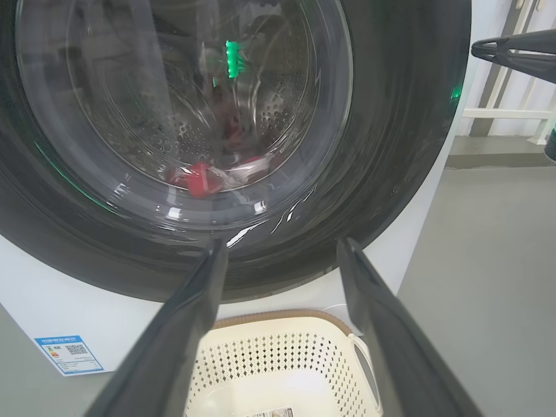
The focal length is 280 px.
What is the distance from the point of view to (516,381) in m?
0.49

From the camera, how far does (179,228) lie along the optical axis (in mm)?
361

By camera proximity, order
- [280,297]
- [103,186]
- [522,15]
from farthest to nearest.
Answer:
[522,15], [280,297], [103,186]

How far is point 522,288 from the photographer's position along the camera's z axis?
698 mm

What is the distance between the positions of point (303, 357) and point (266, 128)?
39.8 cm

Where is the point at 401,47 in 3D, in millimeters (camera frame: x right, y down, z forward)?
(109, -142, 251)

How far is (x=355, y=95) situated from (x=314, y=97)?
6.4cm

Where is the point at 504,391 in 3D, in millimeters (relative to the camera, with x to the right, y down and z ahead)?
(420, 338, 477)

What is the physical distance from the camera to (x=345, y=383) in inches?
17.10

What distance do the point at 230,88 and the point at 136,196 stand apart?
0.573ft

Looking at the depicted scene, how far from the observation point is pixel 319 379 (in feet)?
1.61

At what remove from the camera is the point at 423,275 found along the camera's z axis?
2.433 feet

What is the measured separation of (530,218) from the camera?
38.93 inches

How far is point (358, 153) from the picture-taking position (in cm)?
30.6

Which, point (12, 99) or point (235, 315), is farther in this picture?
point (235, 315)

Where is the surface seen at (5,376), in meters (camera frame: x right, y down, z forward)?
(-0.519, 0.318, 0.498)

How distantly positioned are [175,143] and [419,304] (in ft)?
2.07

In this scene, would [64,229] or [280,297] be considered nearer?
[64,229]

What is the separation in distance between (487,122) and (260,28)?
177.4cm

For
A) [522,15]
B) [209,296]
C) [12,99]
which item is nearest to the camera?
[209,296]

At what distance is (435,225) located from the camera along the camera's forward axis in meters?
0.95

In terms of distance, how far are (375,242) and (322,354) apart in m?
0.23

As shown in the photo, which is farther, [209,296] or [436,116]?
[436,116]
